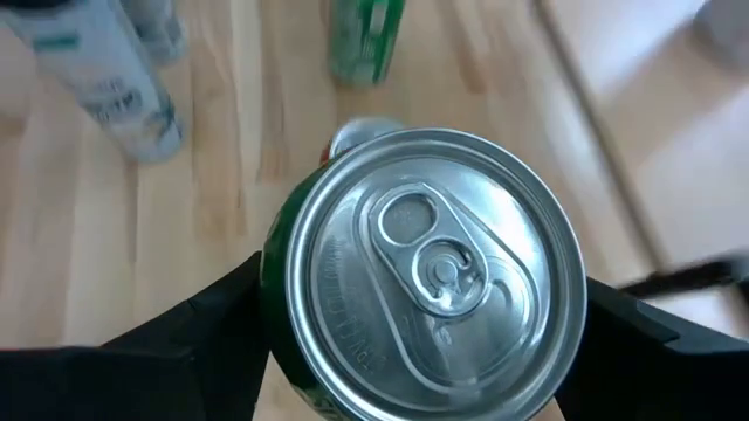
### Forward gap along the gripper's pointing direction between gripper tips and the green can at (x=365, y=19)?
~247 millimetres

### what in-plane offset gets the end effector aligned with the green can at (x=365, y=19) in the wrist cam view
Left by 17 millimetres and up by 91 millimetres

